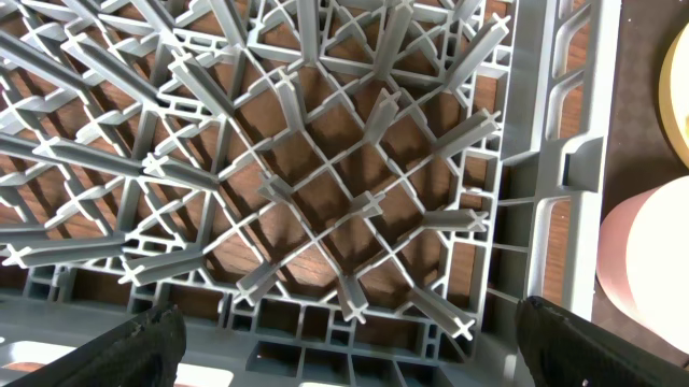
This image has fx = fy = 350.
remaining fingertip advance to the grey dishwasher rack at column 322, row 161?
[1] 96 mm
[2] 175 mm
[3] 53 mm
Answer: [2]
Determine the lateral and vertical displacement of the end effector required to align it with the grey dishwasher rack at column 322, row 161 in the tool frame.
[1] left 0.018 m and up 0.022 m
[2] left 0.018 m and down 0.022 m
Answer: [2]
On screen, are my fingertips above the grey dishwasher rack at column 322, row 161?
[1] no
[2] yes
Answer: [1]
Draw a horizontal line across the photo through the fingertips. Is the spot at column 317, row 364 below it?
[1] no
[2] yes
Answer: [2]
